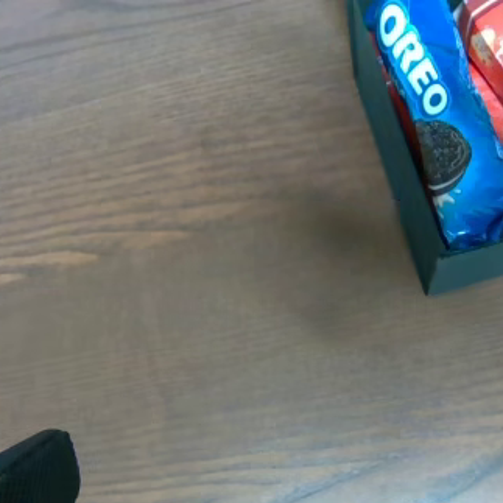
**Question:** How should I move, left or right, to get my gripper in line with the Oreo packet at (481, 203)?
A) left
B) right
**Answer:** B

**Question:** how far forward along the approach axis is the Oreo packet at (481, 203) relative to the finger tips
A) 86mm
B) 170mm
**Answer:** B

